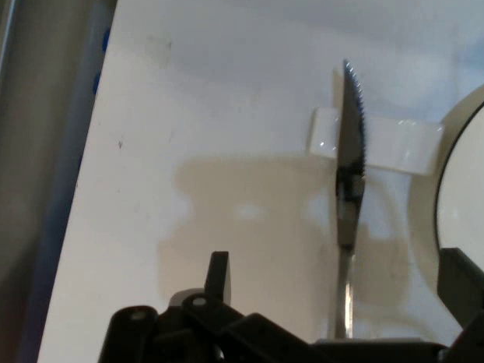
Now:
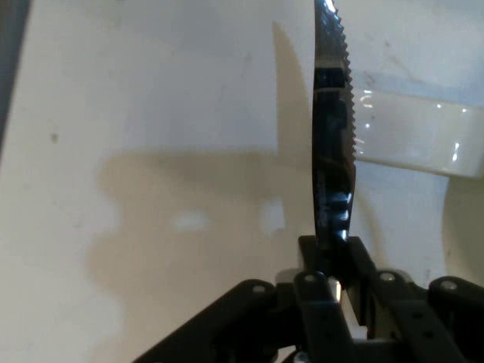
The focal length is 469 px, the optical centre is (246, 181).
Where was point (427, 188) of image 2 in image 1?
[394, 183]
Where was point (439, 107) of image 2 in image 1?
[400, 124]
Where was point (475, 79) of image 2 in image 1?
[431, 99]
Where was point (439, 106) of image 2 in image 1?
[400, 123]
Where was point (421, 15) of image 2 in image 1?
[388, 52]
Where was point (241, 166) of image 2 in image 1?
[253, 166]
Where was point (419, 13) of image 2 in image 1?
[387, 50]
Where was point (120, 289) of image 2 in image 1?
[164, 256]
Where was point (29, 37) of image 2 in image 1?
[102, 72]
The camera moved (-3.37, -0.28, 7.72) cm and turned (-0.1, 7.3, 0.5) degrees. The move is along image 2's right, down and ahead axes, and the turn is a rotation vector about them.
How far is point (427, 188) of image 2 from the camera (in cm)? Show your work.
Match in image 1: (394, 183)
Lens distortion: small
Corrected for the turn = (394, 183) rotated by (0.1, -7.3, -0.5) degrees = (331, 181)
Disparity in x = 331 - 427 = -96 px
Pixels from centre = 331 - 246 = 85 px
Depth = (focal length × move right - pixels from centre × move ahead) / disparity = (469 × (-3.37) - 85 × 7.72) / (-96) = (-1580.53 - 656.2) / (-96) = -2236.73 / (-96) = 23.3 cm
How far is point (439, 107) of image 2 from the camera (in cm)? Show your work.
Match in image 1: (400, 124)
Lens distortion: small
Corrected for the turn = (400, 124) rotated by (0.1, -7.3, -0.5) degrees = (336, 124)
Disparity in x = 336 - 439 = -103 px
Pixels from centre = 336 - 246 = 90 px
Depth = (focal length × move right - pixels from centre × move ahead) / disparity = (469 × (-3.37) - 90 × 7.72) / (-103) = (-1580.53 - 694.8) / (-103) = -2275.33 / (-103) = 22.1 cm
